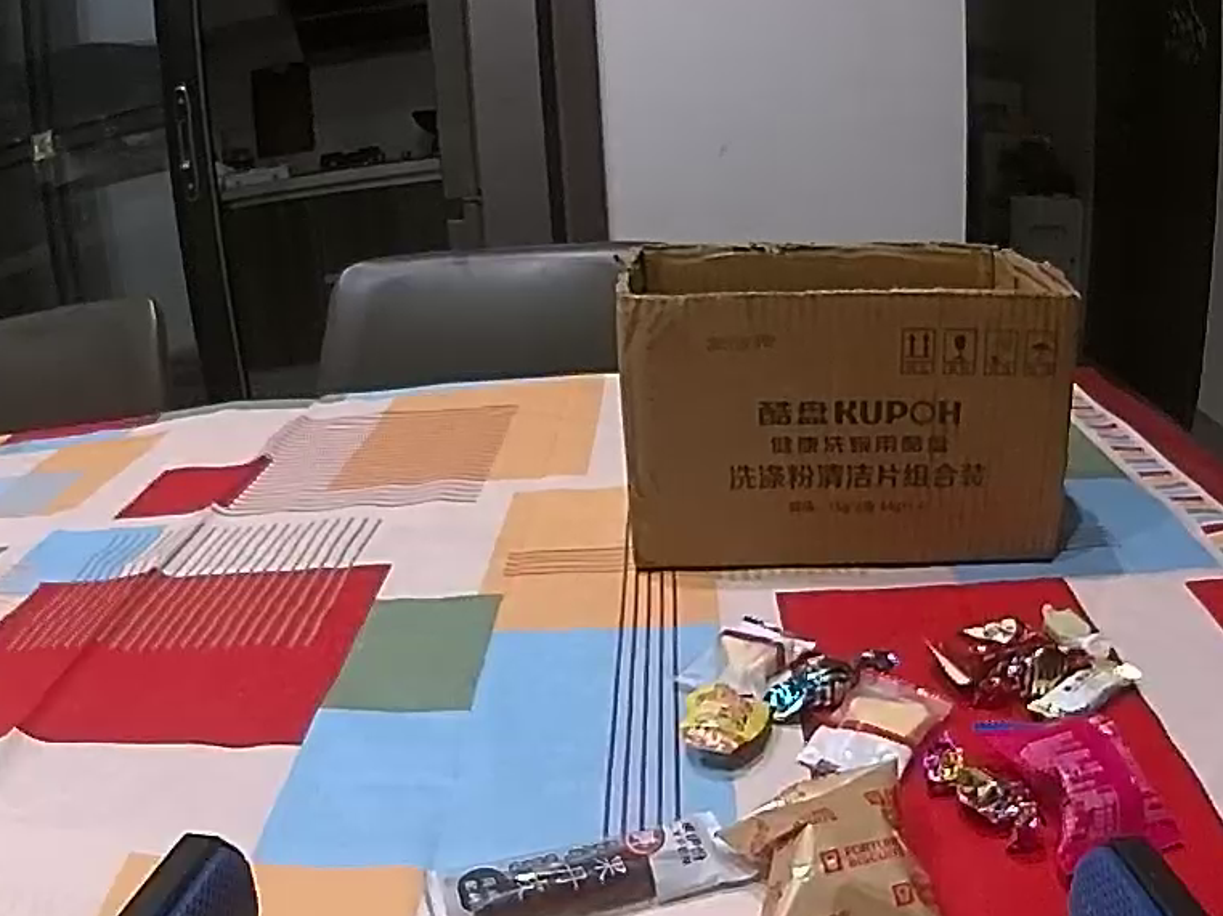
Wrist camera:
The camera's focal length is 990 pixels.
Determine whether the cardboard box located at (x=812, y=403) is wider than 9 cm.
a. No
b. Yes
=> b
